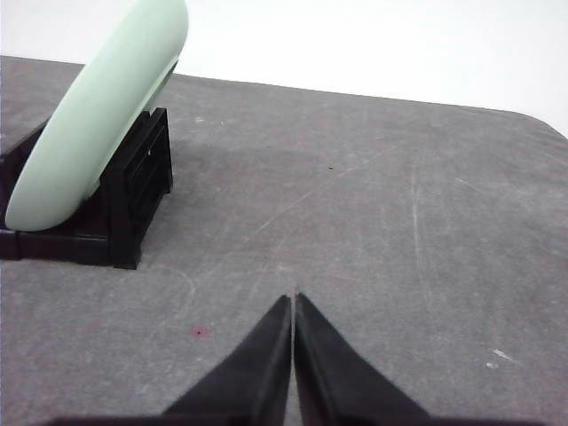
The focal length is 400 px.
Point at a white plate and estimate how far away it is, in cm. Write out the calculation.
Pixel: (127, 74)
Opposite edges: (66, 94), (126, 133)
Size in pixels = sqrt((126 - 66)**2 + (133 - 94)**2) = 72 px
True size ~ 4.0 cm
Distance = focal length * true size / size in pixels = 400 * 4.0 / 72 = 22.2 cm
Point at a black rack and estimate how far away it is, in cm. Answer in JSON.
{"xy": [105, 231], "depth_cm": 28.0}
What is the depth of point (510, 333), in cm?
27.6
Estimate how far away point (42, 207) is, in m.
0.225
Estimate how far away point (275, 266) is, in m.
0.307
